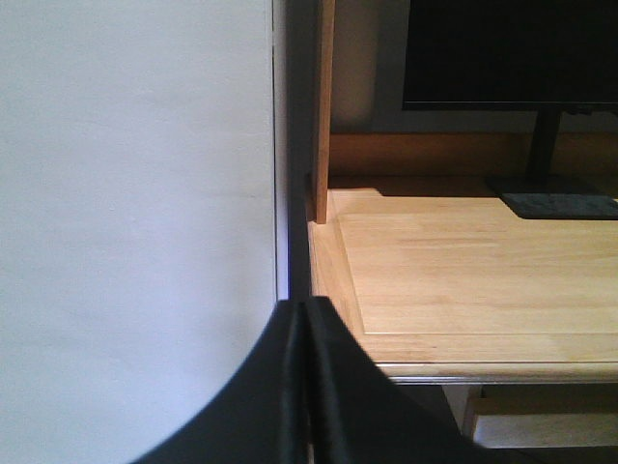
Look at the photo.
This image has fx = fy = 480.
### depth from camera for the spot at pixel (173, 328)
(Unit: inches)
Around 30.6 in

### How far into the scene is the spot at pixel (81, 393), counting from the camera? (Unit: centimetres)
Around 82.9 cm

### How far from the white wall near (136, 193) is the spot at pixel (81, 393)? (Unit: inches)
Around 15.5 in

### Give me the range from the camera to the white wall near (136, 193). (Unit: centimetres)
Around 68.5 cm

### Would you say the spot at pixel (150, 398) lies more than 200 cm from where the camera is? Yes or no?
No

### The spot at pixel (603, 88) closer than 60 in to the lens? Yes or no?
Yes

